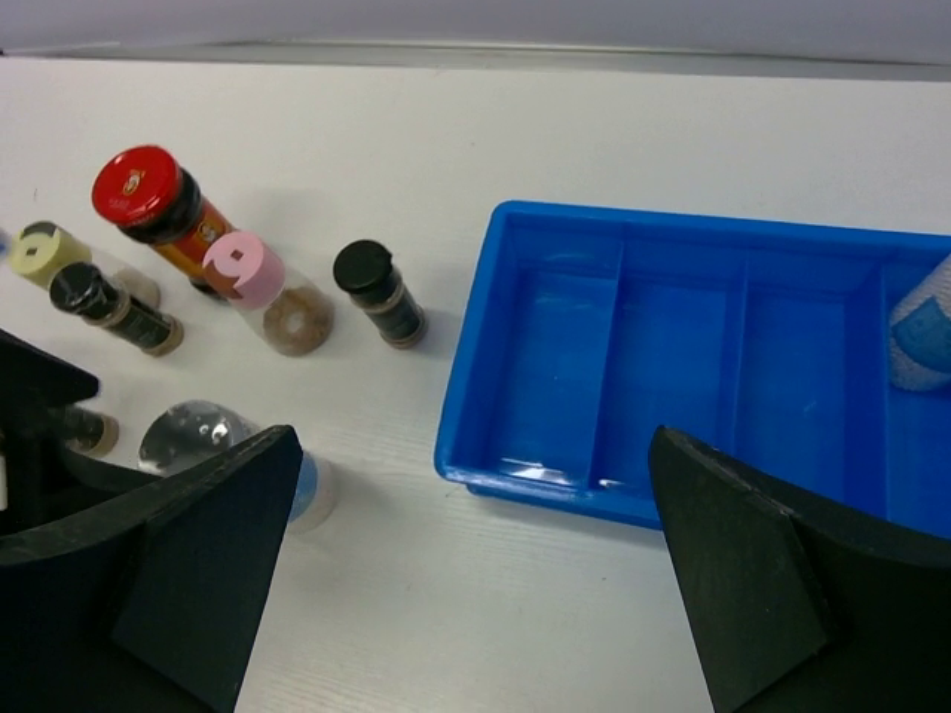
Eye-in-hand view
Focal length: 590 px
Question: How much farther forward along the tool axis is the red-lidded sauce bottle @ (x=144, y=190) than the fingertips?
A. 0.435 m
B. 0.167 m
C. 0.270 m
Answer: C

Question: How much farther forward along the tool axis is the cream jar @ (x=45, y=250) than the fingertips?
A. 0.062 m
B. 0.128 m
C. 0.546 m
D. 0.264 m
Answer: D

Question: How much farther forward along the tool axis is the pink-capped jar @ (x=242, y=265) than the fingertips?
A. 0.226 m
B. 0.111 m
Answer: A

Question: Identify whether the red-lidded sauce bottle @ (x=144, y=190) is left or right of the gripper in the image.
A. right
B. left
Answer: B

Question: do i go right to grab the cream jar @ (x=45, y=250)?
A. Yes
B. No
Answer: B

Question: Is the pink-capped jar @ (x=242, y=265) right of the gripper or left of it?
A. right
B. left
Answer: B

